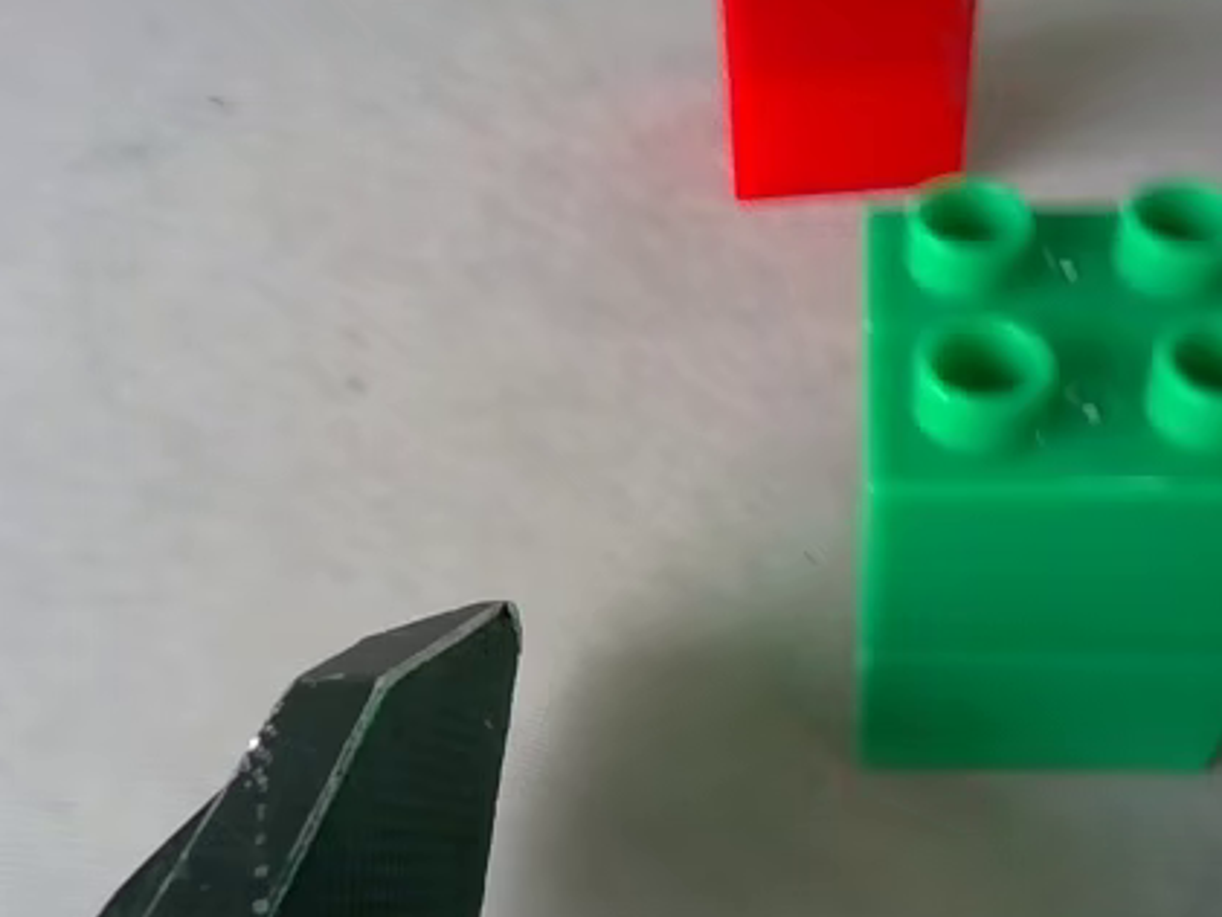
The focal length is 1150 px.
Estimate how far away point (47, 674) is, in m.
0.117
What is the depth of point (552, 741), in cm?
11.0
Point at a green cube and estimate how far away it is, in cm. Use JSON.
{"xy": [1107, 480], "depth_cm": 7.8}
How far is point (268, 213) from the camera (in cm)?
15.7
